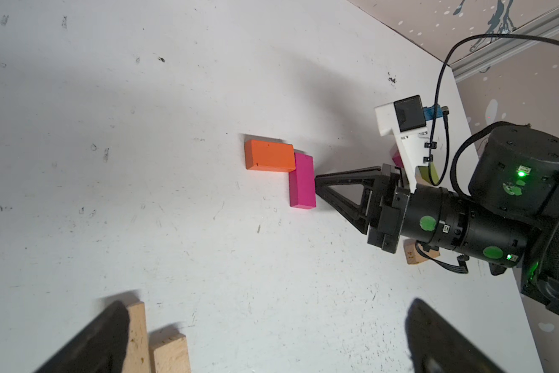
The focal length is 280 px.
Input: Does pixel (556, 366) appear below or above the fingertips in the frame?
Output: Pixel (556, 366) appears below the fingertips in the frame.
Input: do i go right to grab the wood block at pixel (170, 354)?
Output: no
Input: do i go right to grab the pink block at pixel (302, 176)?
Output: yes
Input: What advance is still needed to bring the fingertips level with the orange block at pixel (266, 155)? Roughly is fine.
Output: Around 21 cm to go.
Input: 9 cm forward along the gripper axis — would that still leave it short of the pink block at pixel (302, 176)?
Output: yes
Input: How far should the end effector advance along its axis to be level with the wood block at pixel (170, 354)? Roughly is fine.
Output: 6 cm in the pointing direction.
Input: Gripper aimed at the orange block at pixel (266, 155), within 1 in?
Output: no
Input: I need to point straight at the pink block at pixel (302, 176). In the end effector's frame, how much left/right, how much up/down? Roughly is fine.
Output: Move 4 cm to the right and 9 cm down.
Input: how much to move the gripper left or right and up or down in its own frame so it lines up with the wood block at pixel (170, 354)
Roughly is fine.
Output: To center the wood block at pixel (170, 354) on the tool axis, the gripper moves 7 cm to the left and 13 cm down.
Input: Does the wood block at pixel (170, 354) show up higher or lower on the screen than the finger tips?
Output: The wood block at pixel (170, 354) is lower in the picture.
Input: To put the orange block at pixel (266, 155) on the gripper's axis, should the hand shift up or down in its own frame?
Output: Move the gripper down.
